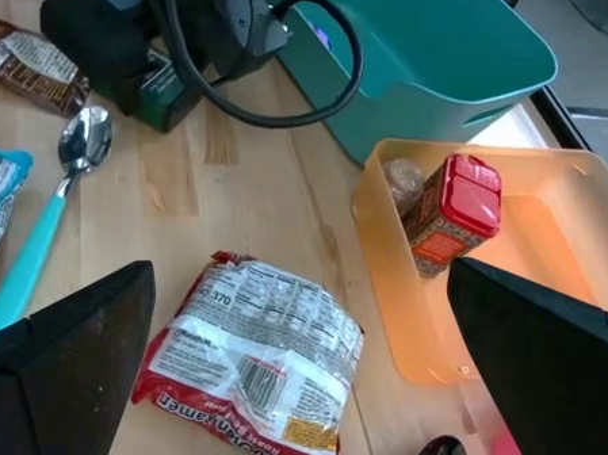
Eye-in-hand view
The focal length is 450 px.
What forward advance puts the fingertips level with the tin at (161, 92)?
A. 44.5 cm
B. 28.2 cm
B
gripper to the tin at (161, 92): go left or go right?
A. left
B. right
A
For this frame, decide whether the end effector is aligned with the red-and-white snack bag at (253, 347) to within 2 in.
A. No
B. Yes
A
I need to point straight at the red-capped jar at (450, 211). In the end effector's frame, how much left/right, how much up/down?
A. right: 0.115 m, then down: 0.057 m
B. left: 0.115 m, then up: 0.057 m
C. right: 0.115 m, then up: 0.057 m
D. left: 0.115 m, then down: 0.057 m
A
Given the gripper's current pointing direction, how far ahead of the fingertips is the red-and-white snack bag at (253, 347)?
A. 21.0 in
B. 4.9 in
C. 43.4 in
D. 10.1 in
B
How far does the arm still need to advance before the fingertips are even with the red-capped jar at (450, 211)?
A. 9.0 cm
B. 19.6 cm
B
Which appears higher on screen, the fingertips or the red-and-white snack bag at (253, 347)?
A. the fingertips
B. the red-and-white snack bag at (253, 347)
A
